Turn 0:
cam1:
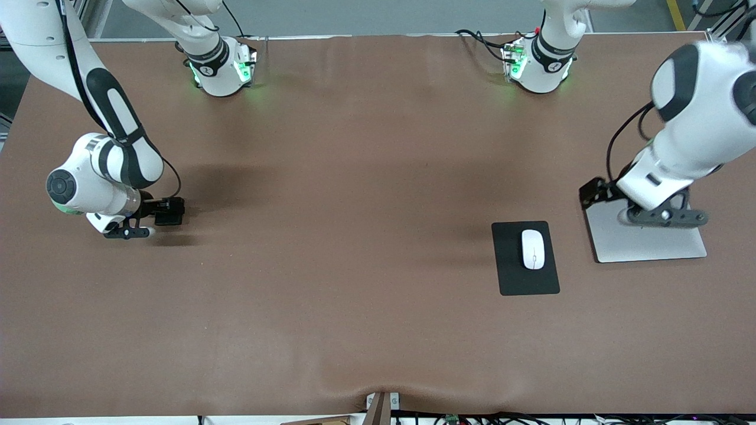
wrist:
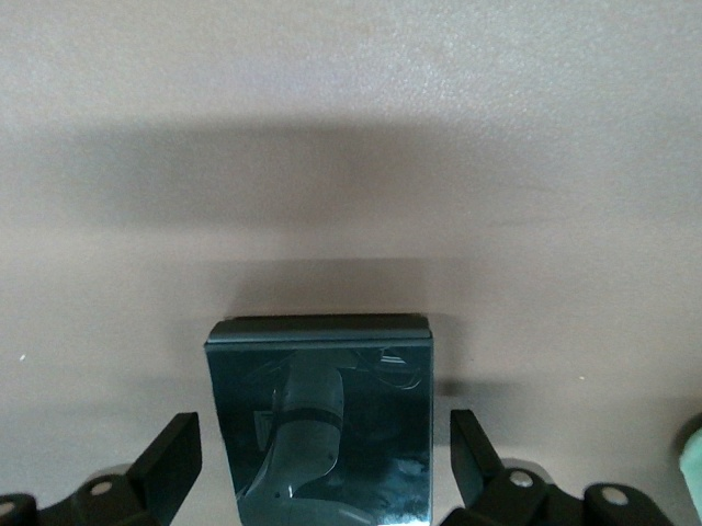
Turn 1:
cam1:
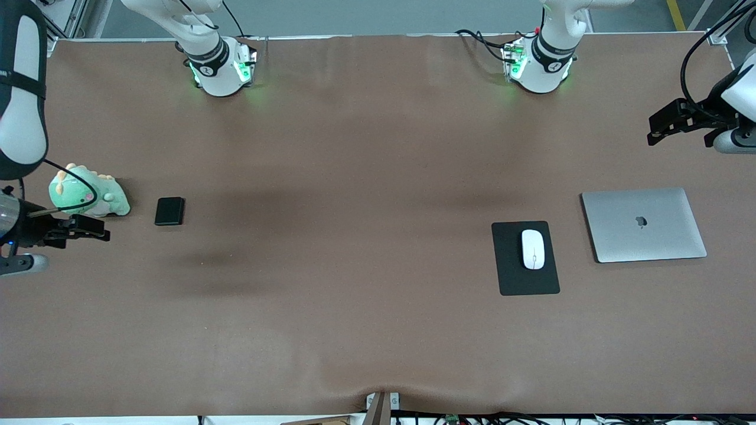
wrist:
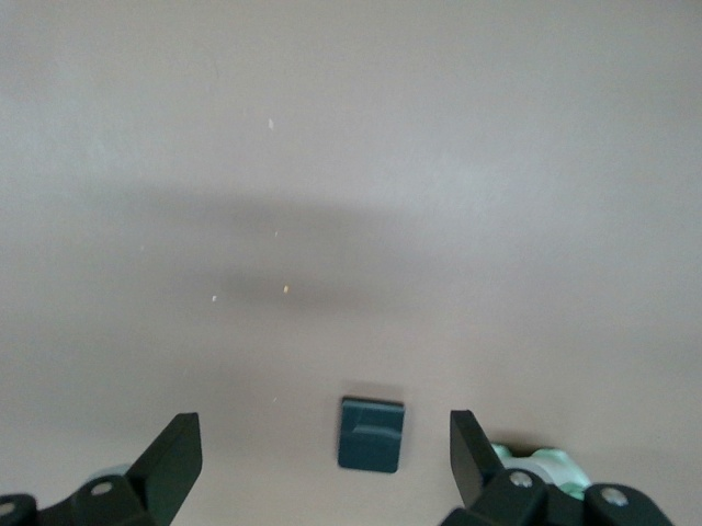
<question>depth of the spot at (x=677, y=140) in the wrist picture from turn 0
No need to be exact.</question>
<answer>Approx. 12 cm.</answer>
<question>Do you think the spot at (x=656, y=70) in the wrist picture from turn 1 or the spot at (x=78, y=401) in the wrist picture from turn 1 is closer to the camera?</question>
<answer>The spot at (x=656, y=70) in the wrist picture from turn 1.</answer>
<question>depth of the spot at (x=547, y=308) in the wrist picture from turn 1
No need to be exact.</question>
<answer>Approx. 46 cm.</answer>
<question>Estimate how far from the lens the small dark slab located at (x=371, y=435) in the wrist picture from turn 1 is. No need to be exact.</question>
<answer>Approx. 49 cm.</answer>
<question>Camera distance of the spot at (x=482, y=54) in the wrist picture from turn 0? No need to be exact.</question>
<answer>Approx. 11 cm.</answer>
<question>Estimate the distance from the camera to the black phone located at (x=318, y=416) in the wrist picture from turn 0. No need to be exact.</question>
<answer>Approx. 13 cm.</answer>
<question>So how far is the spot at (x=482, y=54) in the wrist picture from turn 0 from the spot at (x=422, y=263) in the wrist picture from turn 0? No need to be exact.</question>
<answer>Approx. 6 cm.</answer>
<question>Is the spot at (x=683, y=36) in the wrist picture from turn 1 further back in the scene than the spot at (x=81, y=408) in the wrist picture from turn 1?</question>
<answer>No.</answer>
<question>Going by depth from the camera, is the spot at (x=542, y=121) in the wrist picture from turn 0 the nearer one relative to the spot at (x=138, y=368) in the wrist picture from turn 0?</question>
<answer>Yes.</answer>
